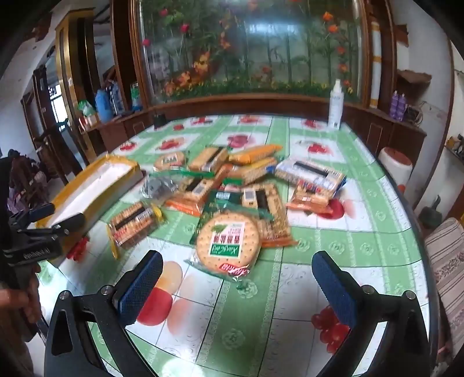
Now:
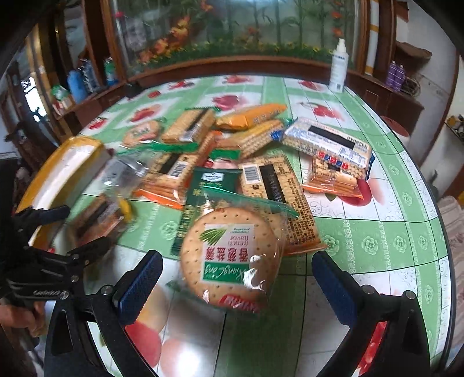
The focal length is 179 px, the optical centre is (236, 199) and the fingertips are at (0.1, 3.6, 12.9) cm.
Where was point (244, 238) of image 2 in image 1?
[238, 229]
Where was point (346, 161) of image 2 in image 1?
[318, 186]
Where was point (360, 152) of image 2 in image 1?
[332, 179]
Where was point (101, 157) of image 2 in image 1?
[136, 174]
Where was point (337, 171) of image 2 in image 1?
[313, 194]
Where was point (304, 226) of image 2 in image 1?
[280, 228]
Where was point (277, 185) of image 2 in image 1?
[265, 202]
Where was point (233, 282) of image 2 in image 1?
[228, 256]
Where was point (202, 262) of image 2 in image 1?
[210, 244]
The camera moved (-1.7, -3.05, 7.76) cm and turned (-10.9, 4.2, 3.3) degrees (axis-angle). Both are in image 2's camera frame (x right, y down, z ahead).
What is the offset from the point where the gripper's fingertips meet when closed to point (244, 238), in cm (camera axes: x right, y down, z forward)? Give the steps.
In image 1: (238, 229)
Lens distortion: small
With the camera's turn undone = (238, 229) rotated by (10.9, -4.2, -3.3) degrees = (226, 195)
Shift in y = 195 − 238 = -43 px
Pixels from centre = 195 − 199 = -4 px
Depth = (focal length × move down − pixels from centre × move ahead) / shift = (179 × (-3.05) − (-4) × 7.76) / (-43) = (-545.95 − (-31.04)) / (-43) = -514.91 / (-43) = 12.0 cm
Right of the camera = (x − centre x) × depth / focal length = (244 − 236) × 12.0 / 179 = 0.5 cm
Down from the camera = (y − centre y) × depth / focal length = (238 − 199) × 12.0 / 179 = 2.6 cm
Offset = (right, down, depth) − fingertips = (0.5, 2.6, 12.0) − (0.1, 3.6, 12.9) = (0.4, -1.0, -0.9) cm
Would the fingertips close on that exact spot? maybe
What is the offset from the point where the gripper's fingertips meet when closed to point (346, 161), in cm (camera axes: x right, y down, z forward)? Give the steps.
In image 1: (318, 186)
Lens distortion: too large to triangulate
Depth ≈ 15.9 cm
Right of the camera ≈ 11.4 cm
Down from the camera ≈ -4.0 cm
Offset = (right, down, depth) − fingertips = (11.4, -4.0, 15.9) − (0.1, 3.6, 12.9) = (11.3, -7.6, 3.0) cm
Would the fingertips close on that exact spot? no
